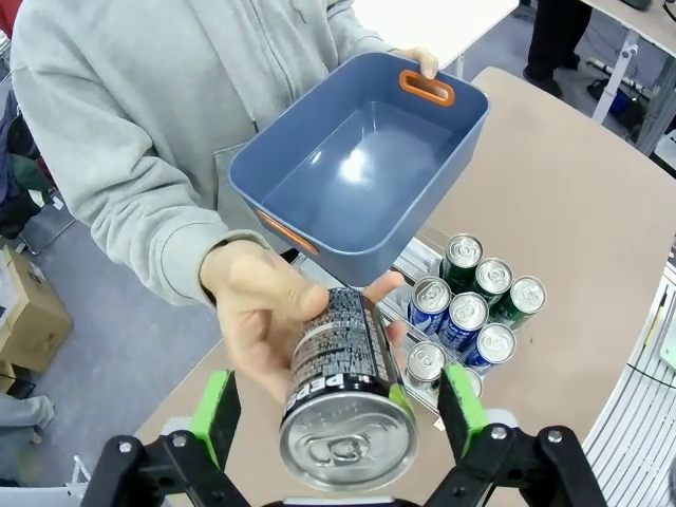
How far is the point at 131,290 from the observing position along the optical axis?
1.729 meters

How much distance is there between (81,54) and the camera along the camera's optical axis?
0.292 m

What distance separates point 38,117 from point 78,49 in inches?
3.31

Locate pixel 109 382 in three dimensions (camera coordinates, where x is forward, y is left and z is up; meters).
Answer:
(1.524, 1.106, -0.606)

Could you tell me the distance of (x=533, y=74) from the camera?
1.949m

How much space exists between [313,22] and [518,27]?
2.696 meters

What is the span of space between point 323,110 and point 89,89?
288 millimetres

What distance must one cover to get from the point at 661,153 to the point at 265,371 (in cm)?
208.1

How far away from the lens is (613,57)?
6.922 ft

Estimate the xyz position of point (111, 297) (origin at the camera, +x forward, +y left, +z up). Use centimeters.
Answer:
(173.0, 118.8, -21.2)

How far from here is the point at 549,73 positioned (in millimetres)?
1889

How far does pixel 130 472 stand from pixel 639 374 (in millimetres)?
912

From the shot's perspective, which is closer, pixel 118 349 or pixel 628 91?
pixel 118 349

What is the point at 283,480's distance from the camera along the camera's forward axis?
528 mm

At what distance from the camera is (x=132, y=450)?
85 mm

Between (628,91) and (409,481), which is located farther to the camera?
(628,91)

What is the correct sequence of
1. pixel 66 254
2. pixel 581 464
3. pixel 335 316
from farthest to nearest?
pixel 66 254
pixel 335 316
pixel 581 464

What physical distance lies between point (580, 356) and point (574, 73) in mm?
2398

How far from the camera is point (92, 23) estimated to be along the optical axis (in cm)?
28.1

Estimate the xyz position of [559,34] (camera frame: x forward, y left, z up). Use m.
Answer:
(1.608, -1.220, 1.236)

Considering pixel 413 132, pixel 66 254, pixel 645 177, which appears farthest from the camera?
pixel 66 254

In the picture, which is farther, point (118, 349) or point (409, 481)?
point (118, 349)

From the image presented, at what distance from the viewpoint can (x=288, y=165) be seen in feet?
1.527
